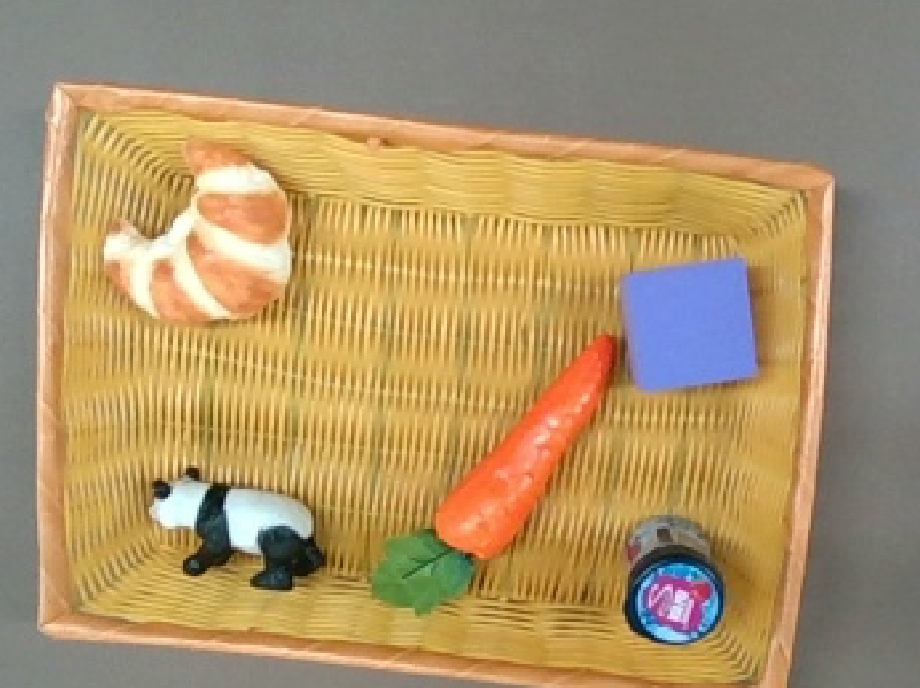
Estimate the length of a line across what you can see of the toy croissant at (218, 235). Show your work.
Actual size: about 9.6 cm
Endpoints: (148, 311), (273, 177)
Apparent size = sqrt((273 - 148)^2 + (311 - 177)^2) = 183 px
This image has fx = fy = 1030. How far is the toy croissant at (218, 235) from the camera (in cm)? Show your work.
Distance from the camera = focal length * actual size / apparent size = 1030 * 9.6 / 183 = 54.0 cm
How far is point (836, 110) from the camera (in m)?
0.57
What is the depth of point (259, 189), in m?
0.53
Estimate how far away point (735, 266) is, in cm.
51.1
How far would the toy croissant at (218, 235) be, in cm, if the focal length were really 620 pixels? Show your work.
Distance from the camera = focal length * actual size / apparent size = 620 * 9.6 / 183 = 32.5 cm
